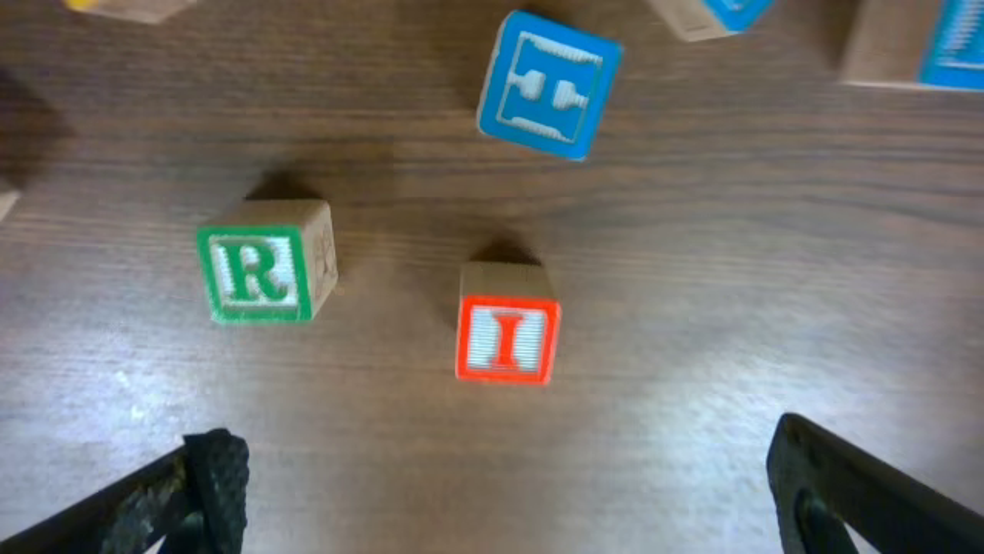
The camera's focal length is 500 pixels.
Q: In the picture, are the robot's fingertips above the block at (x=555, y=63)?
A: no
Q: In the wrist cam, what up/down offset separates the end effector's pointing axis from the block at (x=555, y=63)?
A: 6.5 cm up
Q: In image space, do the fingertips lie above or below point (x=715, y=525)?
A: above
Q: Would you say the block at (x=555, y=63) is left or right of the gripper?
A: right
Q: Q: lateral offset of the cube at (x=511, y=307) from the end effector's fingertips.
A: 0.6 cm right
